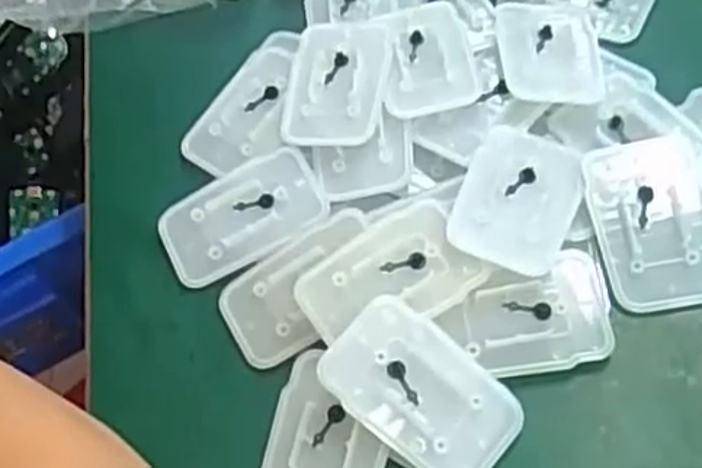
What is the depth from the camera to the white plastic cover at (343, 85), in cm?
41.8
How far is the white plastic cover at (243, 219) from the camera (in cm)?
39.1
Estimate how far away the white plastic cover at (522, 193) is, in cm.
36.7
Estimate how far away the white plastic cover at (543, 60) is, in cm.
42.1
